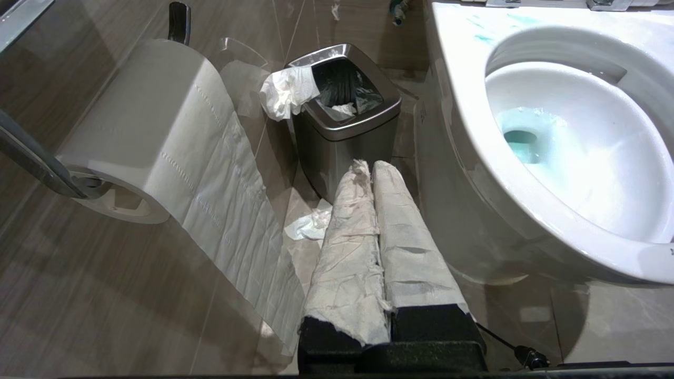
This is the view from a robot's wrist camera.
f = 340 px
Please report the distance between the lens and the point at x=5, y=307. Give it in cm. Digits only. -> 20.4
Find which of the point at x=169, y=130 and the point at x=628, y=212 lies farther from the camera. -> point at x=628, y=212
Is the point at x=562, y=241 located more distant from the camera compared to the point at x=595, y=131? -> no
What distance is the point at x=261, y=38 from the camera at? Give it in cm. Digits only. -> 57.9
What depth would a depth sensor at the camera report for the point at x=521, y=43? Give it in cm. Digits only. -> 56.3
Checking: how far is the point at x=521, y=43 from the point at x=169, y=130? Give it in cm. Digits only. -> 58.3
